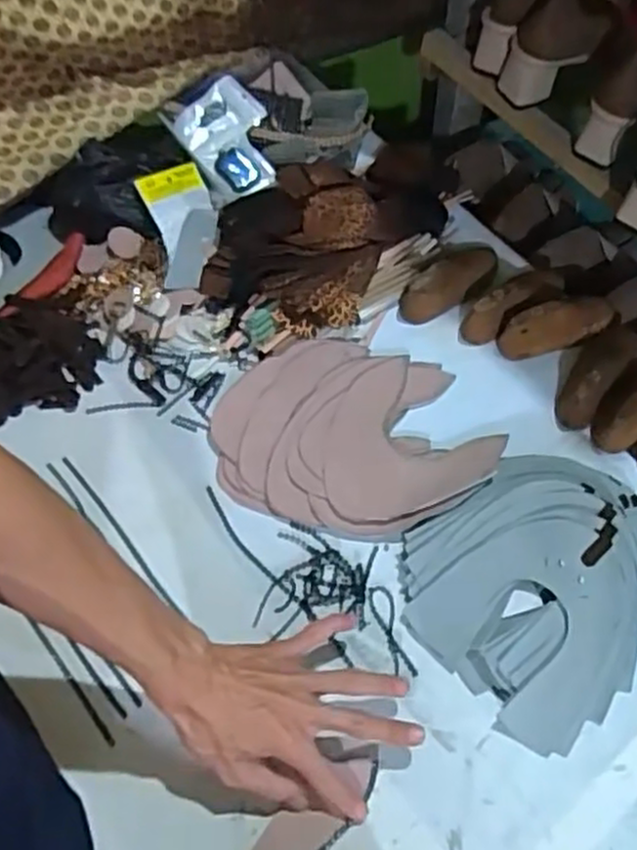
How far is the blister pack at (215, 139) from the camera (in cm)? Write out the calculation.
Edge pixels: (207, 83), (273, 185)
Real size: about 14.5 cm
Size in pixels = sqrt((273 - 207)^2 + (185 - 83)^2) = 121 px
Focal length: about 730 px
Distance from the camera = focal length * real size / size in pixels = 730 * 14.5 / 121 = 87.5 cm
